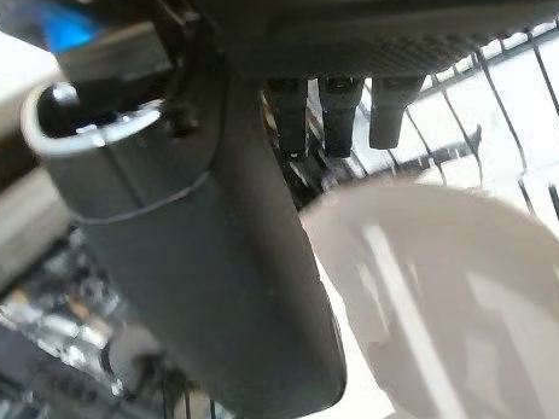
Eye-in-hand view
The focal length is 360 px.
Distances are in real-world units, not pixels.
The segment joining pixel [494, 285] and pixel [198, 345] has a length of 13 cm.
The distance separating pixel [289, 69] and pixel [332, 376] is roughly 8 cm.
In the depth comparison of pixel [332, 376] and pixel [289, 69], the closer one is pixel [289, 69].
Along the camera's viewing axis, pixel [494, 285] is 15 cm out.
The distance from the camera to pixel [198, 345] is 8 cm.
